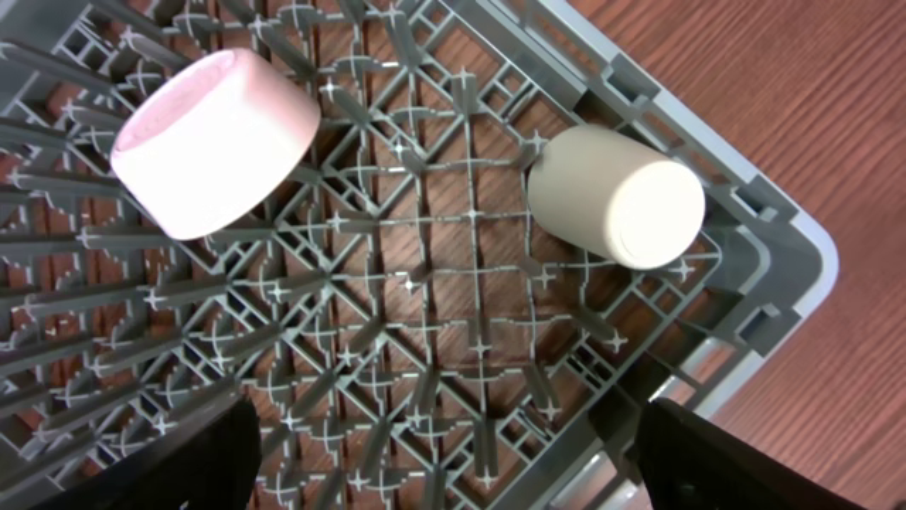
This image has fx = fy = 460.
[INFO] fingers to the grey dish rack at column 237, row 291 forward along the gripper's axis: 8.9 in
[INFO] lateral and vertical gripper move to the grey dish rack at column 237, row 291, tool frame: left 6.3 in, down 3.8 in
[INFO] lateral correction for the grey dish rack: left
